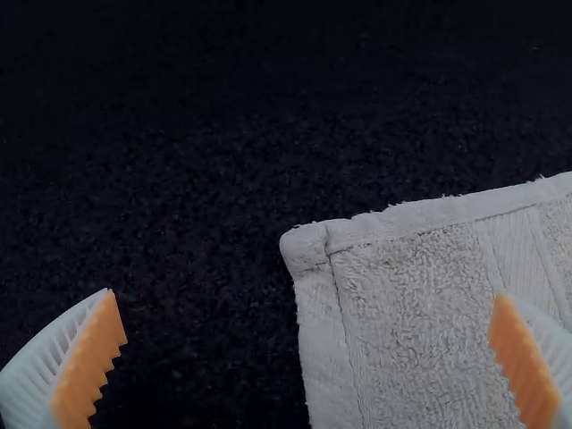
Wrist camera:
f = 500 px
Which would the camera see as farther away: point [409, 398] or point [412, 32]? Point [412, 32].
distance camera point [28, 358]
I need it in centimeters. 8.7 cm.
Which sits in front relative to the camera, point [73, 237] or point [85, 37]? Point [73, 237].
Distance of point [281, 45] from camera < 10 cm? No.
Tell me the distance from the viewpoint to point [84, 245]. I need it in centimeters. 13.4 cm.
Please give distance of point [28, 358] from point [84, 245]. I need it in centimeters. 5.2 cm.
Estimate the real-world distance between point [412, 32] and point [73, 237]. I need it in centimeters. 14.8 cm.
